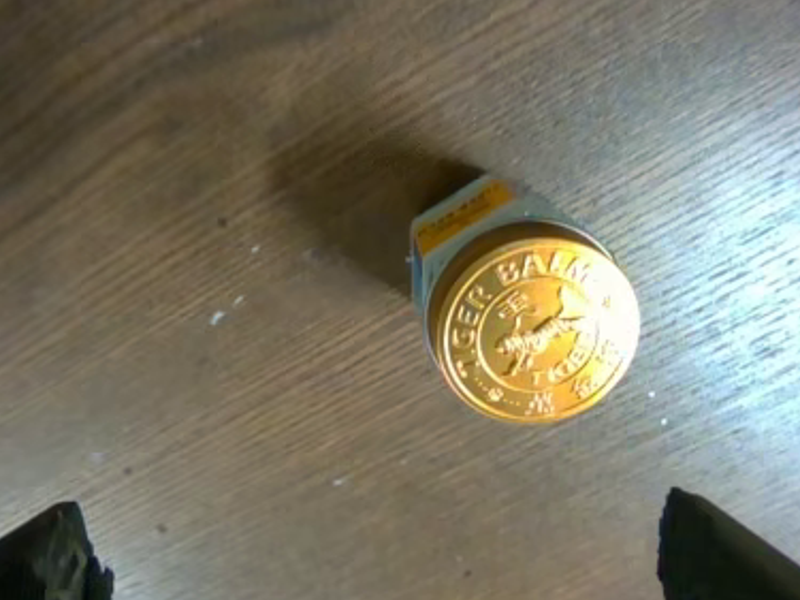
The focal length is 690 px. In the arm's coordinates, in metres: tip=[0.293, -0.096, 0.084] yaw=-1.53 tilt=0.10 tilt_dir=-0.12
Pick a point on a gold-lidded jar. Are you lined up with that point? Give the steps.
Gold-lidded jar: at (521, 291)
Where the gripper would land: (344, 306)
Error right in the picture ≈ 0.032 m
Error up in the picture ≈ 0.023 m
Picture right, in the arm's axes = (cos(yaw), sin(yaw)) = (cos(-1.53), sin(-1.53)) = (0.041, -0.999)
Picture up, in the arm's axes = (-sin(yaw), cos(yaw)) = (0.999, 0.041)
Move = error right · picture right + error up · picture up = 0.032 · (0.041, -0.999) + 0.023 · (0.999, 0.041) = (0.024, -0.031) m
New position = tip + move = (0.293, -0.096) + (0.024, -0.031) = (0.317, -0.127) m
Length of the move = √(0.024² + (-0.031)²) = 0.039 m
Lined up (within 0.02 m)? 0.039 ≥ 0.02, so no
